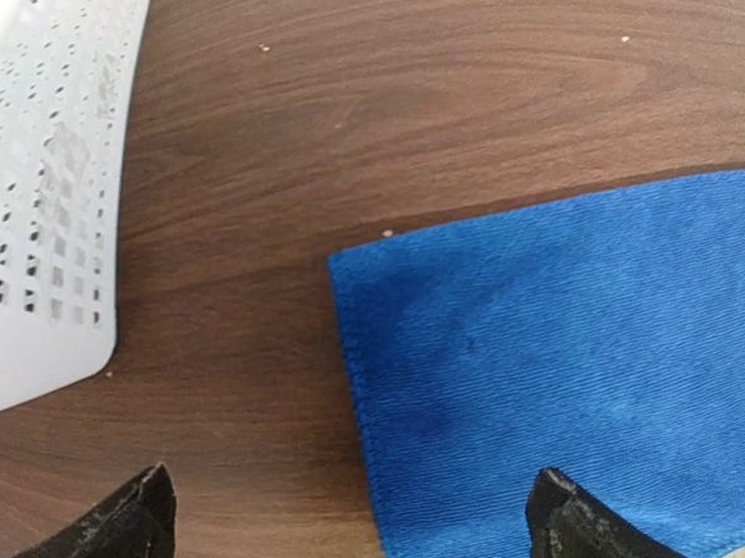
To head to the white perforated plastic basket at <32, 36>, should the blue towel at <563, 334> move down or up in the image?
A) up B) down
Answer: A
Compared with the blue towel at <563, 334>, is the white perforated plastic basket at <32, 36> on the right or the left in the picture?
A) right B) left
Answer: B
Does the gripper undershoot the blue towel at <563, 334> with its fingertips when it advances 9cm in its pointing direction?
A) Yes B) No
Answer: B
